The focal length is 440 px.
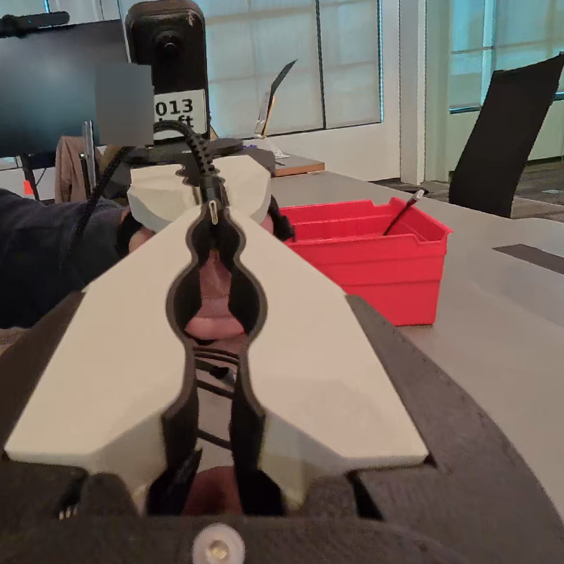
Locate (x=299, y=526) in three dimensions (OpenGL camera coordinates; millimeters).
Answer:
(1, -29, -55)

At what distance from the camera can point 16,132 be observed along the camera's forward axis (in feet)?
10.75

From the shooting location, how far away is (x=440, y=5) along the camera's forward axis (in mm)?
4881

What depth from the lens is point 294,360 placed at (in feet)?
0.27

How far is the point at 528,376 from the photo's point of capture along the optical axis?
39.7 centimetres

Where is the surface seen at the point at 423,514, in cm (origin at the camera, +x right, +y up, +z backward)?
(1.7, -3.0, -6.3)

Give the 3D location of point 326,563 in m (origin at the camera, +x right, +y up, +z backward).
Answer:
(0.004, -0.031, -0.052)

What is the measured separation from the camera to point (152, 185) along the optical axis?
0.592 feet

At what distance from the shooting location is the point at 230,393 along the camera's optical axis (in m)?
0.38

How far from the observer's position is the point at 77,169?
84.57 inches

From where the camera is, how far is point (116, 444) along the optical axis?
0.208 feet

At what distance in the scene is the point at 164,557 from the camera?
0.05 metres
